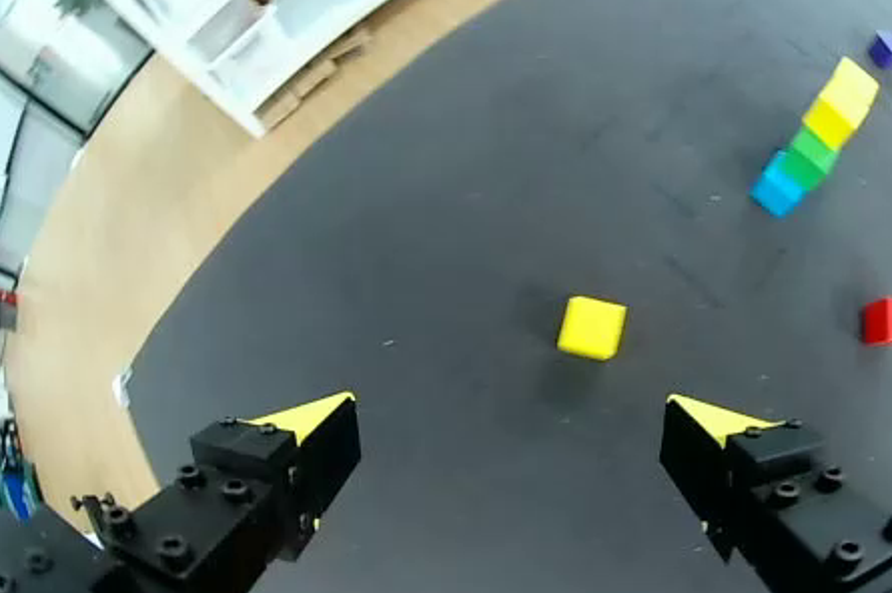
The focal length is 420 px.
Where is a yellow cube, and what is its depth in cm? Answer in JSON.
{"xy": [594, 323], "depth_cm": 23.7}
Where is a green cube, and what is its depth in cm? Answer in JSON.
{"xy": [806, 163], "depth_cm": 21.9}
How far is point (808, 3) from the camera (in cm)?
32.8
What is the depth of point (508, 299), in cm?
27.9
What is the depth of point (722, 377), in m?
0.24
